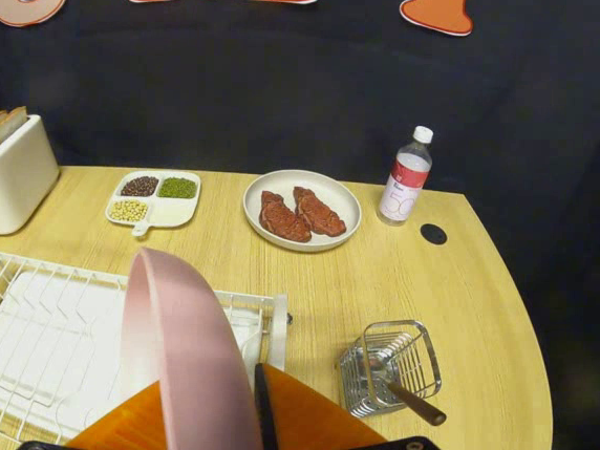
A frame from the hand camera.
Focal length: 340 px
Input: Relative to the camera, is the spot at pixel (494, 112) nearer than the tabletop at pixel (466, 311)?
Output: Nope
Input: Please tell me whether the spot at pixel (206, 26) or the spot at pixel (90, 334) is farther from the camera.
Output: The spot at pixel (206, 26)
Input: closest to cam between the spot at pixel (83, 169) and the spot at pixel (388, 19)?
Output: The spot at pixel (388, 19)
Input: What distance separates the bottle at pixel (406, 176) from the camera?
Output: 50.3 centimeters
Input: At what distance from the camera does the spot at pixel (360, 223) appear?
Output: 55.8 centimeters
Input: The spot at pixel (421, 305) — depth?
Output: 44.3 centimeters
